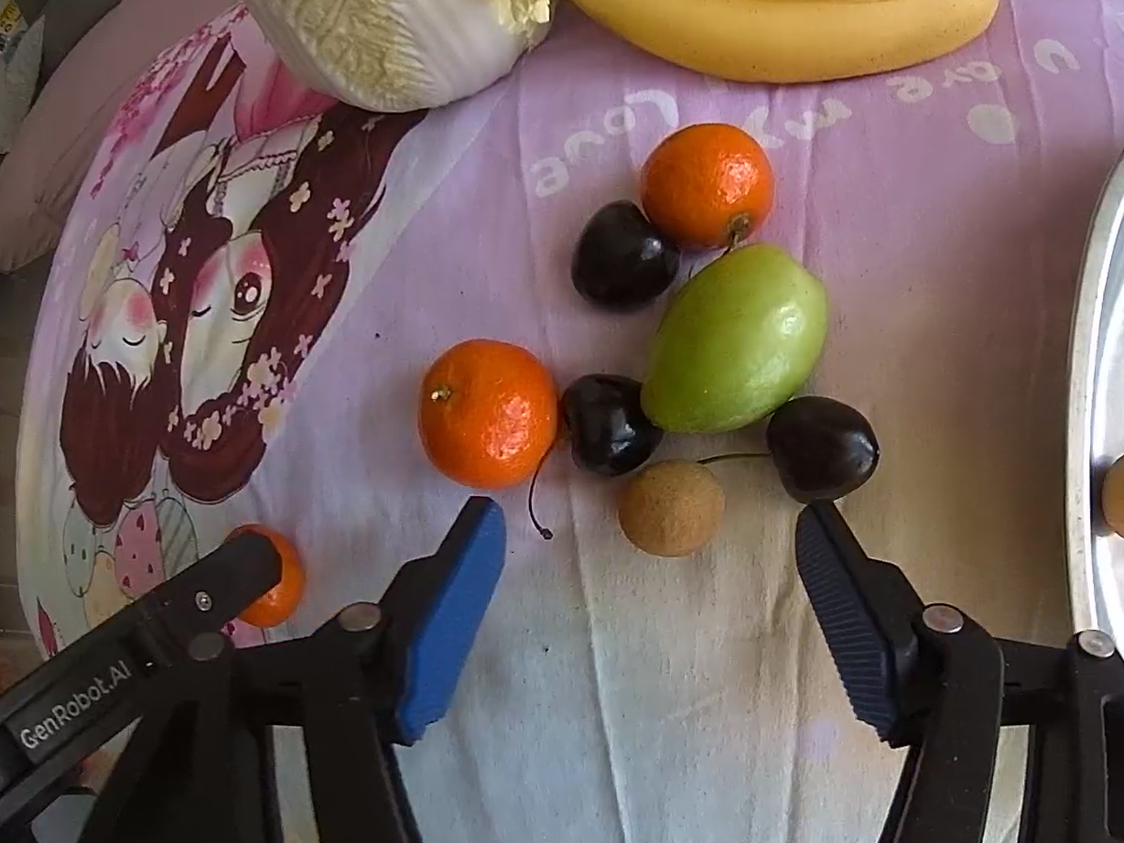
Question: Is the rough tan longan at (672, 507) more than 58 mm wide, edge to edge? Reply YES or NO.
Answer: NO

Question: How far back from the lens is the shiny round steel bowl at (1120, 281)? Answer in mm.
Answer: Approximately 126 mm

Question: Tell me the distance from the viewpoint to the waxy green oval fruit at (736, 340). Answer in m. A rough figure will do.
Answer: Approximately 0.13 m

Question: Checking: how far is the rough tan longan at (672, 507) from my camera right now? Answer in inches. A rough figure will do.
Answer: Approximately 5 in

